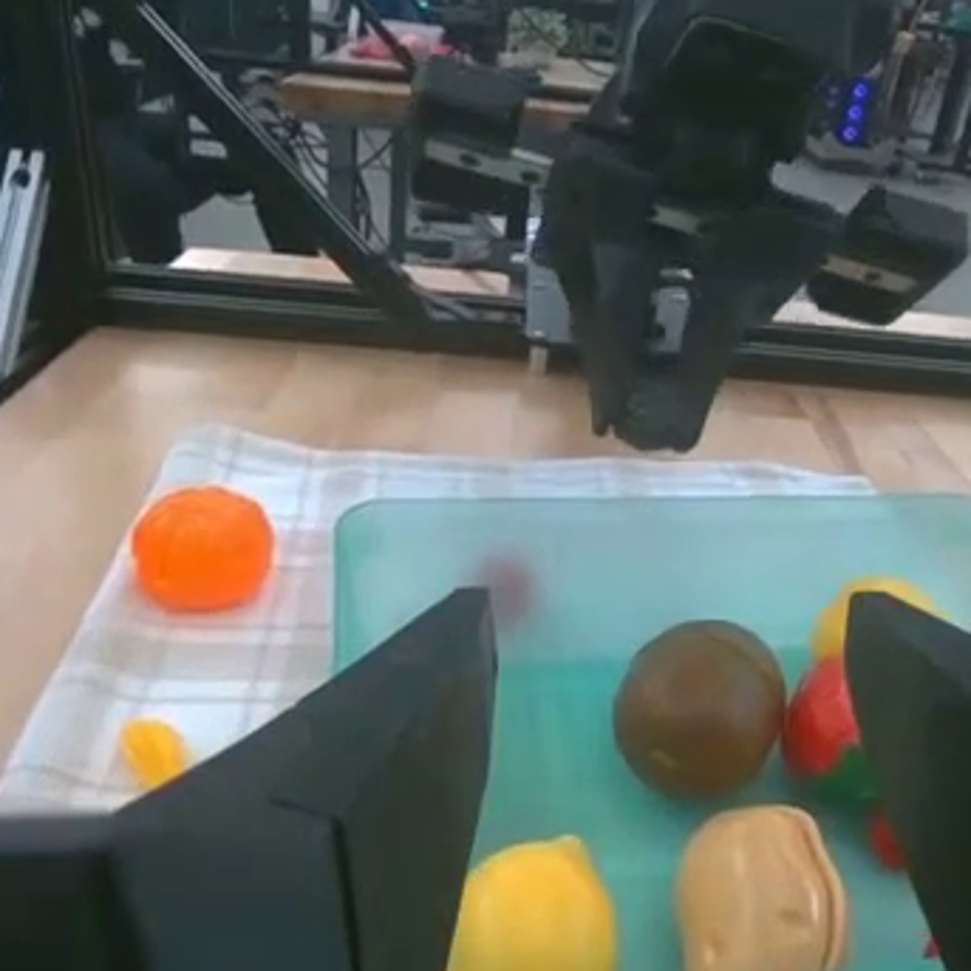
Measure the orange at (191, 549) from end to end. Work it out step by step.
Actual size ≈ 5.2 cm
Endpoints: (131, 549), (273, 549)
Apparent size = 273 - 131 = 142 px
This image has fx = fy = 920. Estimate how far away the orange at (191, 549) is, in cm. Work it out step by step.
Distance = focal length * actual size / apparent size = 920 * 5.2 / 142 = 33.7 cm
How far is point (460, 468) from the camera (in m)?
0.485
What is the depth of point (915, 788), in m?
0.086
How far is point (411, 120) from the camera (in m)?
0.288
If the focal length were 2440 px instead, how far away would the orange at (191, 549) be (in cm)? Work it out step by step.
Distance = focal length * actual size / apparent size = 2440 * 5.2 / 142 = 89.4 cm
